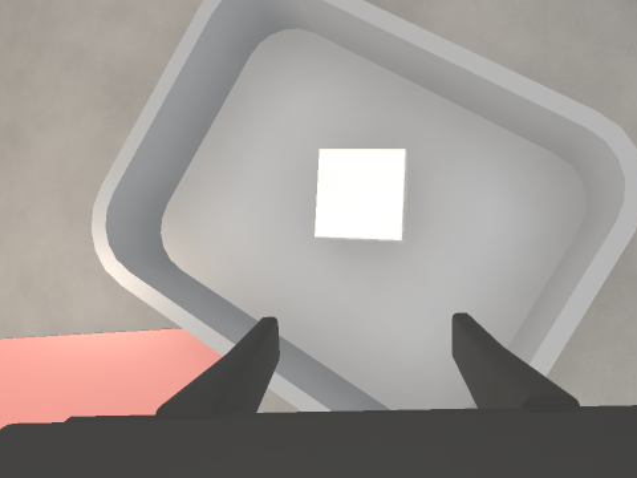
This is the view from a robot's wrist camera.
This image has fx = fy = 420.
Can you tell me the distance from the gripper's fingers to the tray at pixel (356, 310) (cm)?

6.6 centimeters.

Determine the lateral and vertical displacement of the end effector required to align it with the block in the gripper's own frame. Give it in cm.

Left by 0.1 centimeters, up by 4.8 centimeters.

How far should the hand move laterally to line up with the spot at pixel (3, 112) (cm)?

Left by 22.6 centimeters.

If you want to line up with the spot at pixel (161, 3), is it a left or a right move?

Left.

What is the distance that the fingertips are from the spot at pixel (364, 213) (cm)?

6.5 centimeters.

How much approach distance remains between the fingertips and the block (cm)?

5.4 centimeters.

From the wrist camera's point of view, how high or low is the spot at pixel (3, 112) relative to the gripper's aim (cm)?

Up by 9.7 centimeters.

